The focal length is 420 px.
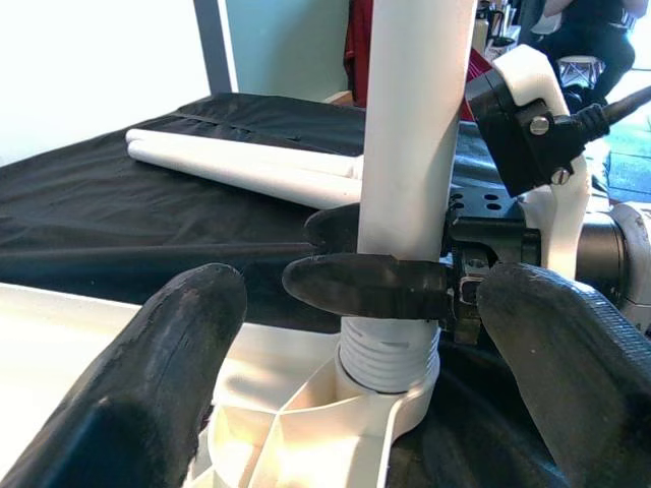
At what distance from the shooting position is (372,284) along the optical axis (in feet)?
0.488

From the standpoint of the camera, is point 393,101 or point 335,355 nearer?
point 393,101

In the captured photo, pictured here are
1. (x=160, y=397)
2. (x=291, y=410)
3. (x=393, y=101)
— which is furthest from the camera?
(x=291, y=410)

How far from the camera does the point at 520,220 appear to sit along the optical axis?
153 mm

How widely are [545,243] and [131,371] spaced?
5.60 inches

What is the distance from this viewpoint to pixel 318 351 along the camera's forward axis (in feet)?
0.725

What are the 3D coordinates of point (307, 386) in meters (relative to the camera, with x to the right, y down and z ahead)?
(-0.011, 0.068, 0.195)

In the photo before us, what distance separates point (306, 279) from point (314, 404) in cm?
7.8

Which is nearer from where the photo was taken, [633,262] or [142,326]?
[142,326]

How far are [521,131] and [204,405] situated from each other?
125 millimetres

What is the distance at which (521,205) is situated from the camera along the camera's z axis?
0.161 meters

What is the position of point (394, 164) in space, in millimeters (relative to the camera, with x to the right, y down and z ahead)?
(23, -28, 146)

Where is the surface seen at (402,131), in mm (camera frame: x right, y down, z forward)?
(25, -39, 140)

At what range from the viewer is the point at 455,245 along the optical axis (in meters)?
0.160

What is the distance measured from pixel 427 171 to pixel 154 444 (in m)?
0.118

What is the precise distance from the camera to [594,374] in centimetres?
6.4

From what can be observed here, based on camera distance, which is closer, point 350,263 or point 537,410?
point 537,410

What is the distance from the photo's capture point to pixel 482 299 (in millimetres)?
101

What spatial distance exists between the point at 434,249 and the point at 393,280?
25mm

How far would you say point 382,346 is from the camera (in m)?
0.178

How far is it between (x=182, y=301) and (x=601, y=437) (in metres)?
0.072

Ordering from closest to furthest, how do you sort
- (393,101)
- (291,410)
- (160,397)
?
(160,397), (393,101), (291,410)

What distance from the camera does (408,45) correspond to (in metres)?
0.128
